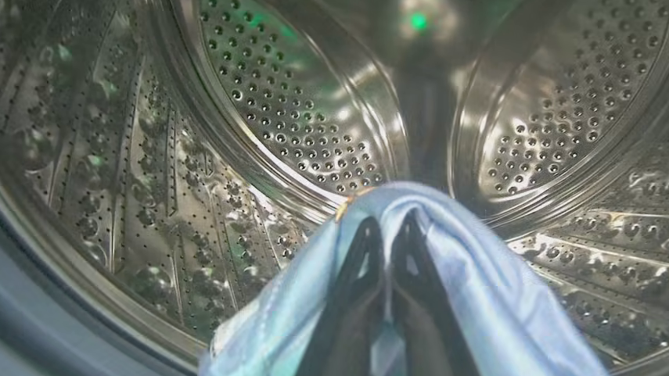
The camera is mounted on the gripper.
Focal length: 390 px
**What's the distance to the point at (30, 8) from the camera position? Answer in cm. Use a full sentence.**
In this image, the depth of the point at (30, 8) is roughly 21.7 cm.

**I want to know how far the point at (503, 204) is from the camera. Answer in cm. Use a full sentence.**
The z-distance from the camera to the point at (503, 204) is 38.2 cm.

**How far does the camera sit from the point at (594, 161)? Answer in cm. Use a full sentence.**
The estimated depth of the point at (594, 161) from the camera is 32.6 cm.

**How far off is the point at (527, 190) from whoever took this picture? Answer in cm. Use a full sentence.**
The z-distance from the camera to the point at (527, 190) is 36.7 cm.

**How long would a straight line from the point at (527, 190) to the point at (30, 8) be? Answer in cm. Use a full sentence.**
Between the point at (527, 190) and the point at (30, 8), the distance is 40.3 cm.

